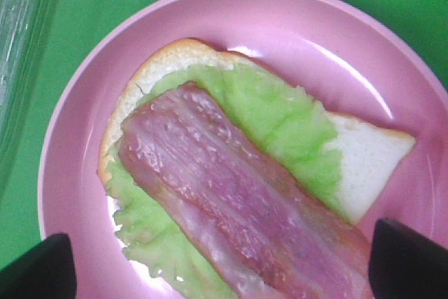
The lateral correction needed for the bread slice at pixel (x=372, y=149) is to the right.
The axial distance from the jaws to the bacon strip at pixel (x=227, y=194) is 6.6 centimeters.
